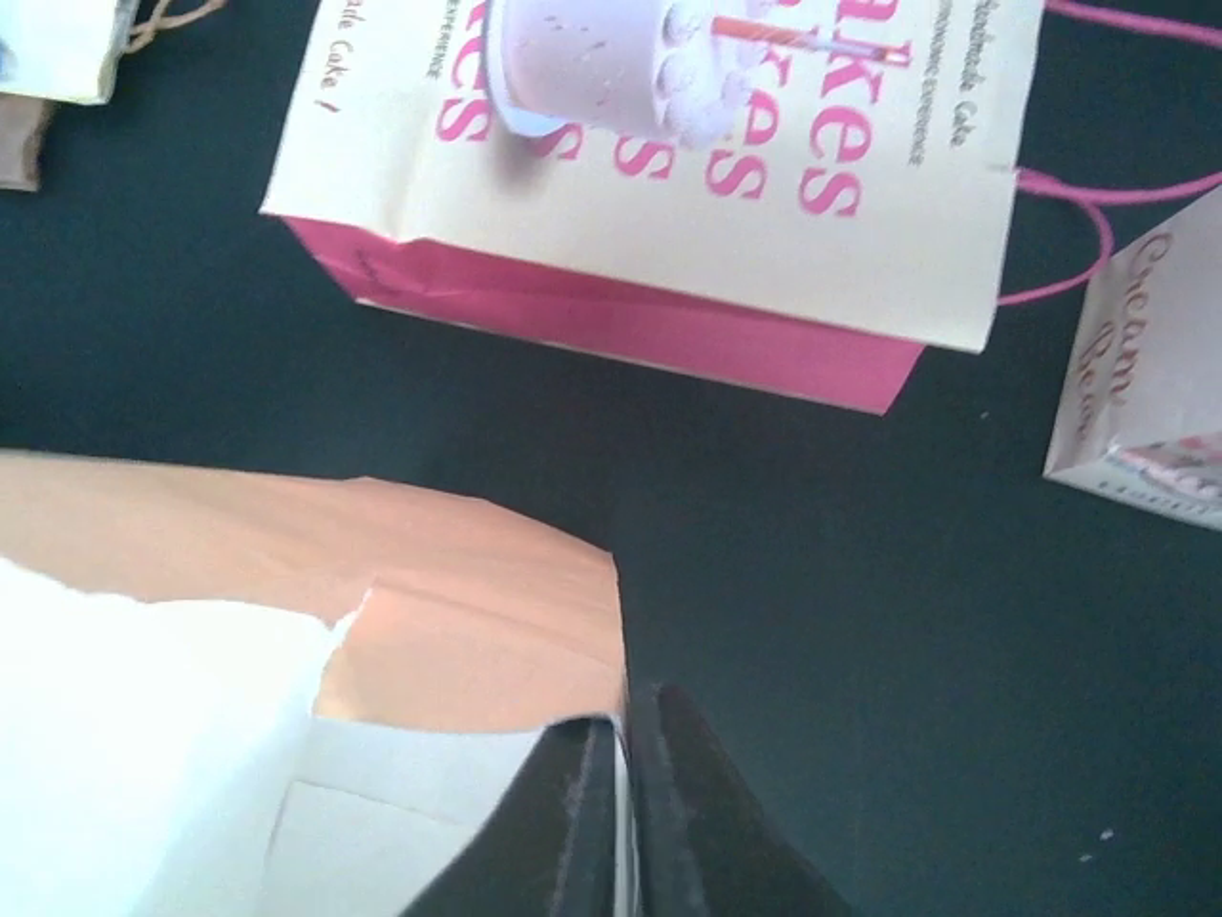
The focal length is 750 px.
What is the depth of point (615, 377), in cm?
37.4
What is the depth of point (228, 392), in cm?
38.1
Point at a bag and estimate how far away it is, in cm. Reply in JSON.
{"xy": [791, 256], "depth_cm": 26.9}
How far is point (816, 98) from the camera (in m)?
0.28
